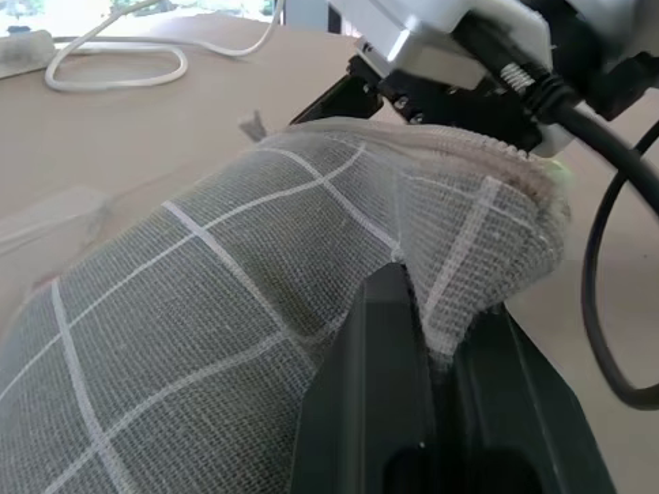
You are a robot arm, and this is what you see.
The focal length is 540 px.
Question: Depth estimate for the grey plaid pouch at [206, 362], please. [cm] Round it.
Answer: 9 cm

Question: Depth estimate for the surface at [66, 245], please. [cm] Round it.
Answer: 26 cm

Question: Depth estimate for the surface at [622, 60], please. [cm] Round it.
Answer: 19 cm

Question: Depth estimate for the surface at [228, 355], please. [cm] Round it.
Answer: 9 cm

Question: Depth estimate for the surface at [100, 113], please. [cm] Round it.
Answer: 42 cm

